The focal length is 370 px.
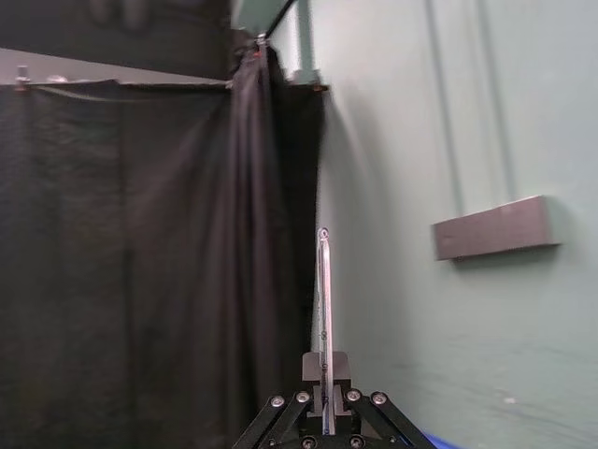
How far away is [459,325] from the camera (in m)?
0.84

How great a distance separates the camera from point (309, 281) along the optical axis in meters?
1.28

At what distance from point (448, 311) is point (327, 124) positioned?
849 millimetres

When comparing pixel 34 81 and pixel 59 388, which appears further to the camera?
pixel 34 81

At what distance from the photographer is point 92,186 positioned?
117.9 cm

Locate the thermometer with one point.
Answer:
(324, 299)

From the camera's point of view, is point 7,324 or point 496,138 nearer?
point 496,138

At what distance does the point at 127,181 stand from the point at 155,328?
19.24 inches

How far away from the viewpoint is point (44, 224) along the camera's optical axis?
1133 mm

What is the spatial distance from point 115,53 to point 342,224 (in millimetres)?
2203

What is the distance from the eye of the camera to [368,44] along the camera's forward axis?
3.820 ft

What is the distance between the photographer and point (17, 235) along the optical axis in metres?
1.11

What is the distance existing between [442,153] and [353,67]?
0.53 metres

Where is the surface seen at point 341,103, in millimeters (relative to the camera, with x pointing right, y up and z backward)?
(139, 455, -1317)

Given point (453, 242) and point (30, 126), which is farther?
point (30, 126)

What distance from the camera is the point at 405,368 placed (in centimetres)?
100.4

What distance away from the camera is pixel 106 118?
1.22m

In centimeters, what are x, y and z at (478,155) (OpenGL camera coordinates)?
(38.0, 16.1, -79.0)
